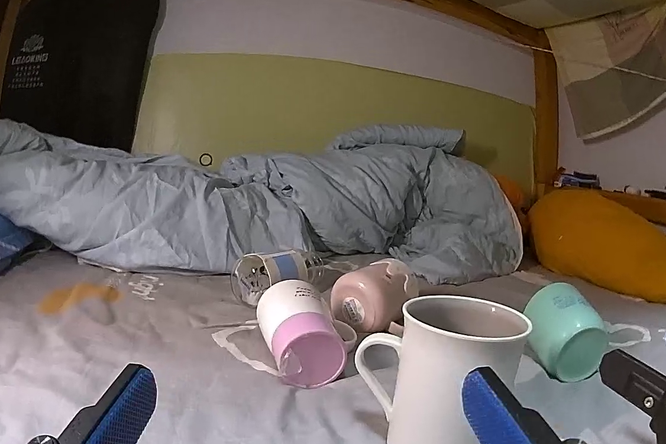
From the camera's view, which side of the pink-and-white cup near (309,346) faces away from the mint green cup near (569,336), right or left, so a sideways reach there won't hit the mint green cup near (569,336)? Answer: Left.
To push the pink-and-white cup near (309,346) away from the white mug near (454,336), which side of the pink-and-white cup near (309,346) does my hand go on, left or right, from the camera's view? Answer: Right.
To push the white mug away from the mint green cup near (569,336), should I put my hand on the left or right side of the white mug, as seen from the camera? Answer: Right.
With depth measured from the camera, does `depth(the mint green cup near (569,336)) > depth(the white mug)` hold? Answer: Yes.
